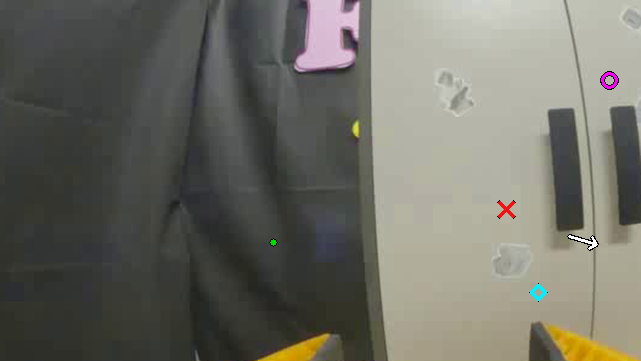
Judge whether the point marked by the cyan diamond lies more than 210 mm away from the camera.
Yes.
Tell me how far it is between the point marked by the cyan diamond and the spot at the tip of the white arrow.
95 mm.
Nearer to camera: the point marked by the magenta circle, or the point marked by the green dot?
The point marked by the magenta circle.
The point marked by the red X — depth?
406 mm.
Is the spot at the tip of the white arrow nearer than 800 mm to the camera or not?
Yes.
